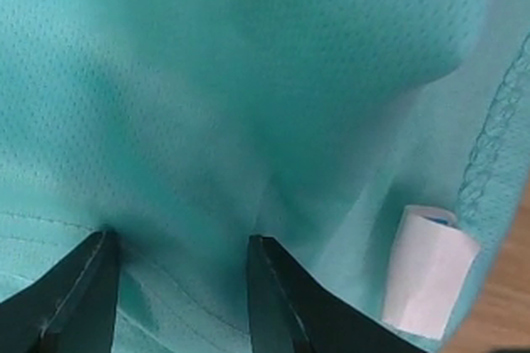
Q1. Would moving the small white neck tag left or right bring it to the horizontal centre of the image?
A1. left

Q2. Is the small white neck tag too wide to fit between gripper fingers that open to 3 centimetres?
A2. No

